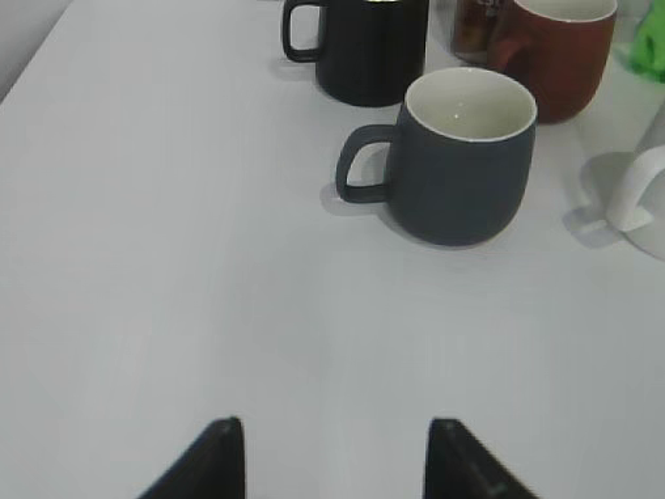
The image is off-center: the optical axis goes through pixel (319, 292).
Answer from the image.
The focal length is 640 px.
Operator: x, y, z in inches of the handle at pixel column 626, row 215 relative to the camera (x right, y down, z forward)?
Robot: (7.3, -1.8, 15.5)
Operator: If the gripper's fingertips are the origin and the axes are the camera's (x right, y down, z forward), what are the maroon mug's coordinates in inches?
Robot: (6.4, -8.3, 13.5)
